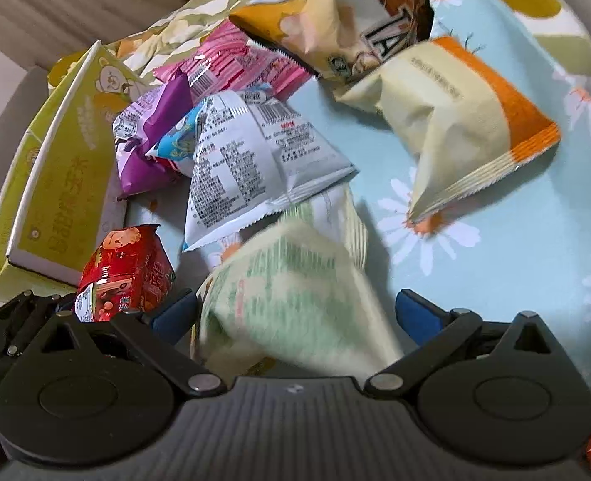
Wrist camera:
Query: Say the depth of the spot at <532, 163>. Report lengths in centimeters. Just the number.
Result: 14.1
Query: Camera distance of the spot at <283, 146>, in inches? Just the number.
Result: 6.9
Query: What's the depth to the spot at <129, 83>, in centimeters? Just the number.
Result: 32.1
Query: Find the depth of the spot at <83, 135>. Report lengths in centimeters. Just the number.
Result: 24.8
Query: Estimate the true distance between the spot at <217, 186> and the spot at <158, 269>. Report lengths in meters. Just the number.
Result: 0.065
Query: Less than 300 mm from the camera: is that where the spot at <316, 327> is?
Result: yes
